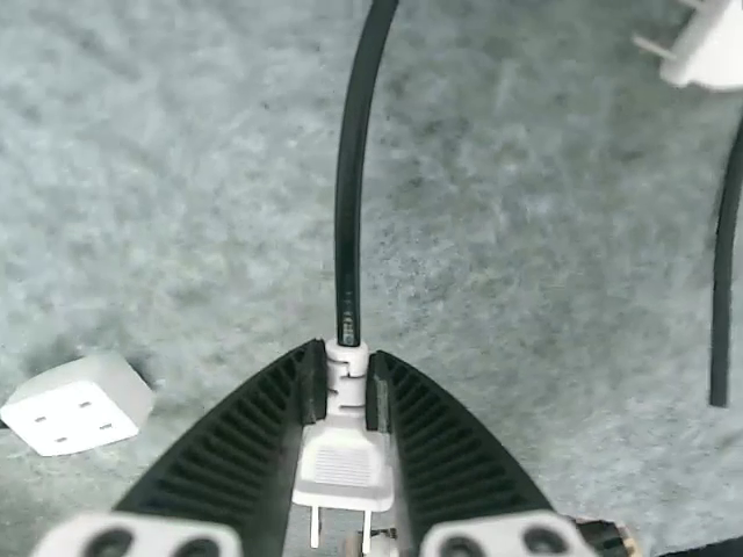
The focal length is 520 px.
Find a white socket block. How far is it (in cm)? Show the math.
Position in the image: (77, 403)
Endpoints: (62, 364), (93, 448)
Apparent size = sqrt((93 - 62)^2 + (448 - 364)^2) = 90 px
Physical size ≈ 3.4 cm
Distance = focal length * physical size / apparent size = 520 * 3.4 / 90 = 19.6 cm
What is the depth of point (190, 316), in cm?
19.5
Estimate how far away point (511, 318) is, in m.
0.19
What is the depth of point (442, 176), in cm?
16.8
